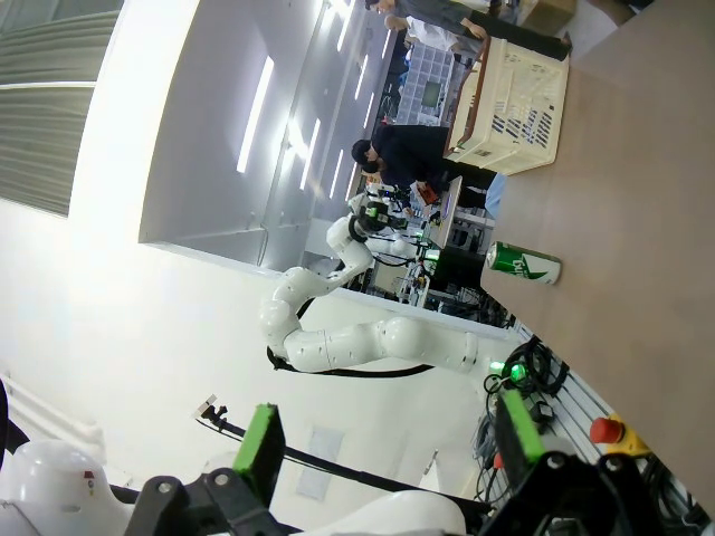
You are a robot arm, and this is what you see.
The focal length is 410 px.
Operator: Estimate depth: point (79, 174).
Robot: 2.397 meters
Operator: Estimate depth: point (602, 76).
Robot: 0.588 meters
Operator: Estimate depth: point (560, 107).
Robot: 0.758 meters
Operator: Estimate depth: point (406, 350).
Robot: 1.032 meters
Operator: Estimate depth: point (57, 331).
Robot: 2.338 meters
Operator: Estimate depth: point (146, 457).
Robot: 2.201 meters
